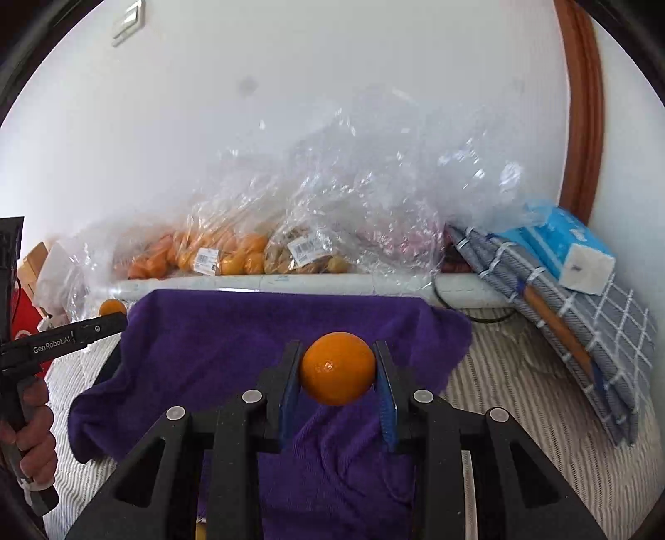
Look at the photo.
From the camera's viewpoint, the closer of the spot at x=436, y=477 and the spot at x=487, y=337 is the spot at x=436, y=477.
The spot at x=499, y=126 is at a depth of 29 centimeters.
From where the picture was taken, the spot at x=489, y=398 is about 17 centimeters away.
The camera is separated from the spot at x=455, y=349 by 20 centimeters.
